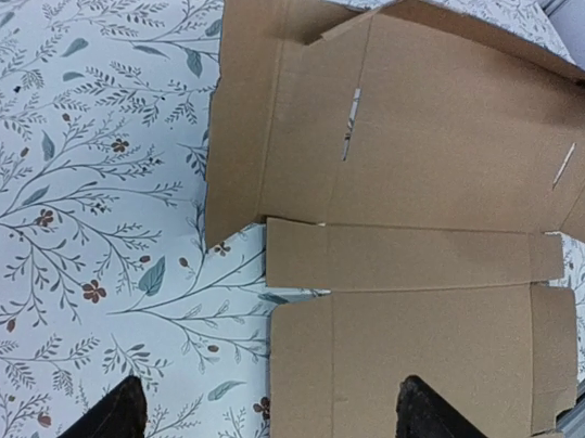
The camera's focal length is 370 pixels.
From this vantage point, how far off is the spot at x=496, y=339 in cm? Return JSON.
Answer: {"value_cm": 33.8}
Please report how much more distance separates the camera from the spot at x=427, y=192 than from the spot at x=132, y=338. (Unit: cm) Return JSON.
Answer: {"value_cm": 6.2}
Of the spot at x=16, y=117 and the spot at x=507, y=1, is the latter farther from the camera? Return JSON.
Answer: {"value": true}
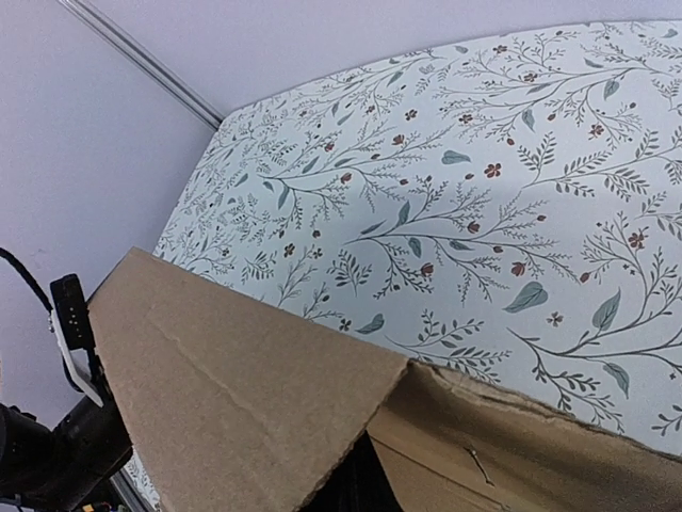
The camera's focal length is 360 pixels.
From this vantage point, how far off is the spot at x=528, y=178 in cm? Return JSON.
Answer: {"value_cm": 28.0}
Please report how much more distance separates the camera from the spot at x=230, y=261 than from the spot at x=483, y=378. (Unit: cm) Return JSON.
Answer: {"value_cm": 23.7}
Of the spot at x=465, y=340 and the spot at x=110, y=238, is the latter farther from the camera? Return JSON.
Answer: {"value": true}
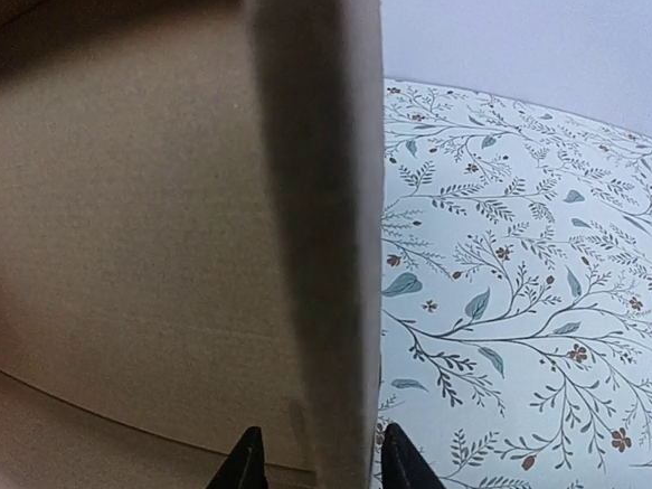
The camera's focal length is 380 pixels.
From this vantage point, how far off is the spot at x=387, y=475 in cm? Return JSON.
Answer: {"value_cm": 8.3}
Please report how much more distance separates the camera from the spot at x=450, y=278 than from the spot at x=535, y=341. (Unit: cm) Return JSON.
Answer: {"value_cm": 4.2}
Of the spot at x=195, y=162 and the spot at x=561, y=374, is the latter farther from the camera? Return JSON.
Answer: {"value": true}
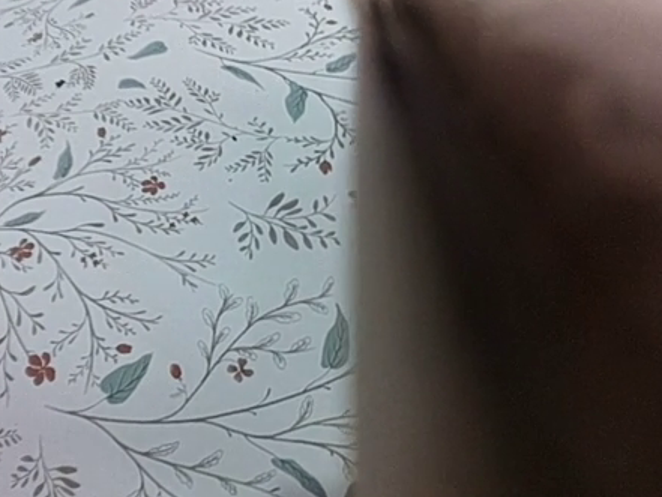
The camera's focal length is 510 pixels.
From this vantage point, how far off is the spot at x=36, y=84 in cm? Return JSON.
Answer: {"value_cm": 33.9}
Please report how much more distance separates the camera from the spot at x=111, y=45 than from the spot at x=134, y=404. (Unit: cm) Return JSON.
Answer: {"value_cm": 12.9}
